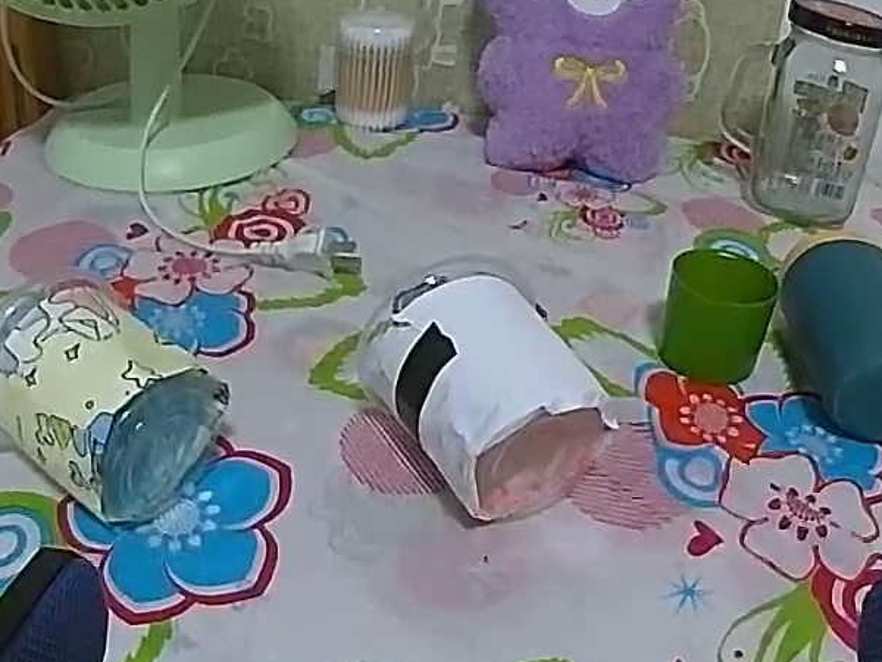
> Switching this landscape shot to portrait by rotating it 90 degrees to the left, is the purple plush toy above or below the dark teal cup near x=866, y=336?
below
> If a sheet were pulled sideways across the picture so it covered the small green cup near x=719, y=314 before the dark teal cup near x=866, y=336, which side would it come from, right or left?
left
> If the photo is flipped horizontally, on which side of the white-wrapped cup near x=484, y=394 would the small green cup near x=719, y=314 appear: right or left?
left
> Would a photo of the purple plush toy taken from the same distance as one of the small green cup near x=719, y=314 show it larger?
yes
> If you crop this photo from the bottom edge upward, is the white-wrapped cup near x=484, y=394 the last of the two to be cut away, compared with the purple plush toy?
no
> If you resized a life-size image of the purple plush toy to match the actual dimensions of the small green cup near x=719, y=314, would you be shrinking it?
yes
